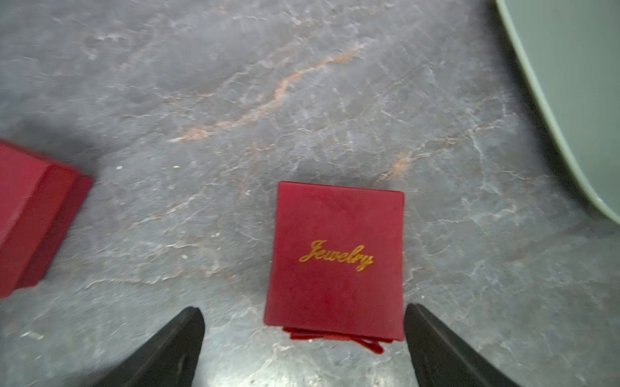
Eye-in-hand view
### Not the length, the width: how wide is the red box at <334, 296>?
Approx. 3.1 inches

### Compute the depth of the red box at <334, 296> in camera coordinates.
Approx. 5.2 inches

